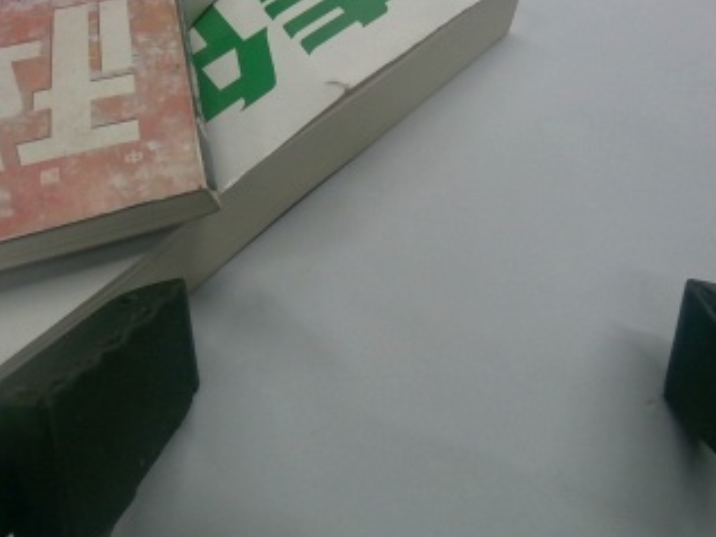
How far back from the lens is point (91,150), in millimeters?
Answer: about 84 millimeters
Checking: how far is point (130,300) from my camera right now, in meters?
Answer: about 0.084 meters
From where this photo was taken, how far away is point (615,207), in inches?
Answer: about 4.4 inches
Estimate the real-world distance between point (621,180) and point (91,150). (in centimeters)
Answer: about 11.3 centimeters
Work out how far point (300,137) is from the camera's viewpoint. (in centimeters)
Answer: about 10.1 centimeters
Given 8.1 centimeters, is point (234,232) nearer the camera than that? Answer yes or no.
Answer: no
